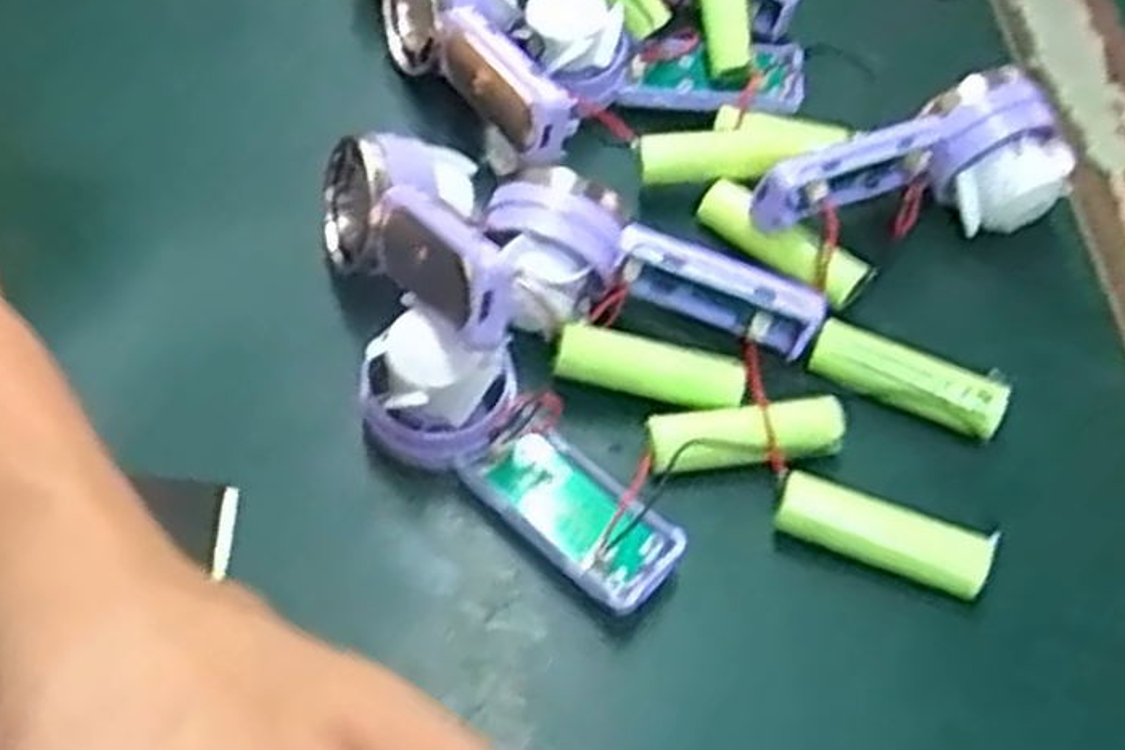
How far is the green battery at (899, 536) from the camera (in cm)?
31.2
